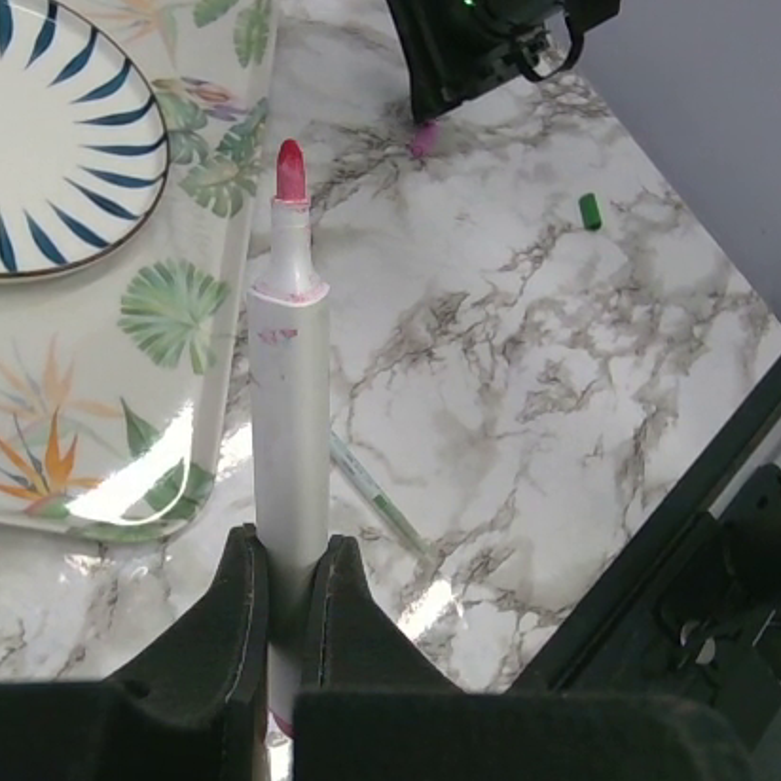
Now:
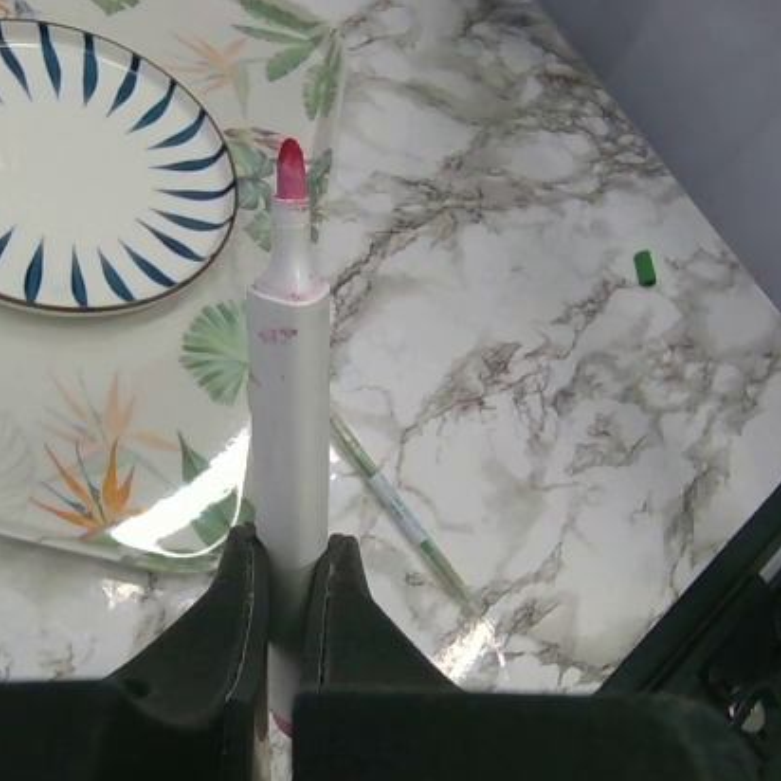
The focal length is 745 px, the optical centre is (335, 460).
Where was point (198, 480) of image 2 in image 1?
[149, 449]
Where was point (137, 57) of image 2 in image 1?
[54, 4]
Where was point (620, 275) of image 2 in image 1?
[566, 220]
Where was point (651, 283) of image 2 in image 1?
[596, 226]
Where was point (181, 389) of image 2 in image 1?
[121, 354]
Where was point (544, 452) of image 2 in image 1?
[495, 401]
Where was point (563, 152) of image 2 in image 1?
[505, 95]
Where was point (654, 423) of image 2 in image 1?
[603, 367]
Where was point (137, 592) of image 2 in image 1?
[87, 563]
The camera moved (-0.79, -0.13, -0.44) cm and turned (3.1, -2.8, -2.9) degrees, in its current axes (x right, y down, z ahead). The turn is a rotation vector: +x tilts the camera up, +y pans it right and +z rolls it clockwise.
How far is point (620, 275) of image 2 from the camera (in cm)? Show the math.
Same point in image 1: (566, 220)
Lens distortion: small
With the camera's turn undone = (566, 220) rotated by (-3.1, 2.8, 2.9) degrees = (614, 273)
Disparity in x = 614 - 620 = -6 px, too small to triangulate
Depth: about 60.9 cm
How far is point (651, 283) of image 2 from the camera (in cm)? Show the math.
Same point in image 1: (596, 226)
Lens distortion: small
With the camera's turn undone = (596, 226) rotated by (-3.1, 2.8, 2.9) degrees = (644, 280)
Disparity in x = 644 - 651 = -7 px, too small to triangulate
Depth: about 62.0 cm
